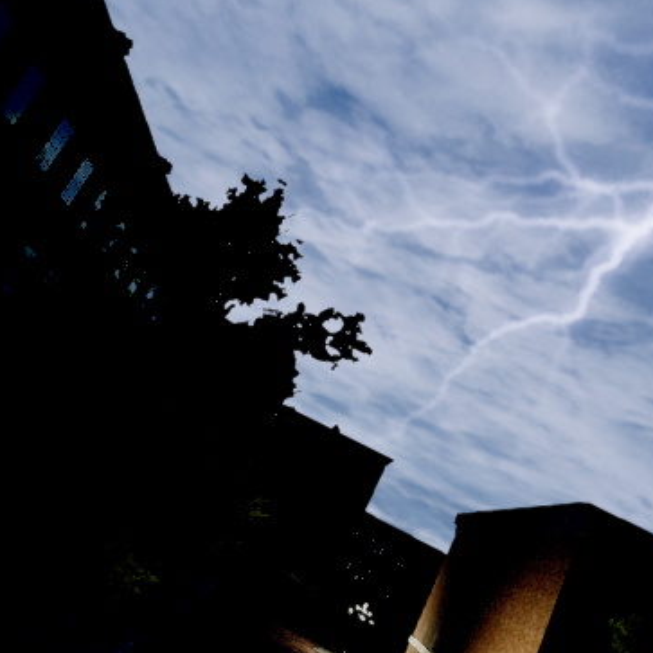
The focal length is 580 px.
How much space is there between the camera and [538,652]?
17.9 meters

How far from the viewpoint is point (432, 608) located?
1171 inches

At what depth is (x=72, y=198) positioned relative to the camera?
51.2 ft

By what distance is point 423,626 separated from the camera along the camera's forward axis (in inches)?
1168

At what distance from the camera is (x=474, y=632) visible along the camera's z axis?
76.2 feet
